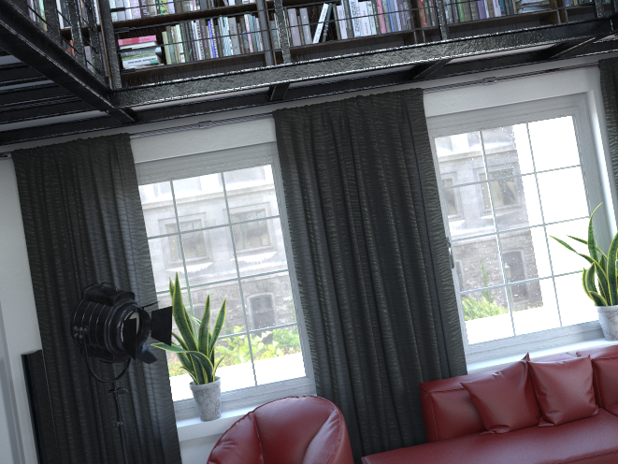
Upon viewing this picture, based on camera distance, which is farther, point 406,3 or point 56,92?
point 406,3

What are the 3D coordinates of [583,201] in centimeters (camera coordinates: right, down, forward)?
(181, -20, 542)

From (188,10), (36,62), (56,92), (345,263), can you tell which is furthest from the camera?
(345,263)

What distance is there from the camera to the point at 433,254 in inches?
199

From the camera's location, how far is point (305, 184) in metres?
4.99

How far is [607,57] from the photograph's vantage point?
207 inches

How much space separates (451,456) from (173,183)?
229 cm

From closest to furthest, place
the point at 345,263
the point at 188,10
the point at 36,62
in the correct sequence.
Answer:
the point at 36,62 → the point at 188,10 → the point at 345,263

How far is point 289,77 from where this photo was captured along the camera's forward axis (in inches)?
163

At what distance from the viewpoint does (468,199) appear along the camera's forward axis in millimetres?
5353

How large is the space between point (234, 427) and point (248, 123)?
1791mm

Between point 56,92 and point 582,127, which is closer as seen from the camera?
point 56,92

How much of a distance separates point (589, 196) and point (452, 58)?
173 centimetres

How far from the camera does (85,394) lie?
16.3ft

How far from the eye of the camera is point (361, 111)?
5026 mm

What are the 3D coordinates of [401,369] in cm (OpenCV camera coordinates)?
(57, 84, 512)

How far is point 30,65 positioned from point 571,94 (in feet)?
12.3

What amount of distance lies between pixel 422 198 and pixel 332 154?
0.62m

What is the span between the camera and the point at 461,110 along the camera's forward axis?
205 inches

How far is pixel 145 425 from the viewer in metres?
4.94

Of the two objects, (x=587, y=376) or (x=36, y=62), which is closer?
(x=36, y=62)

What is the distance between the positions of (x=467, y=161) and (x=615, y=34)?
1348 millimetres

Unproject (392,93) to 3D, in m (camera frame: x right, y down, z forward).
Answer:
(0.51, -0.85, 5.04)
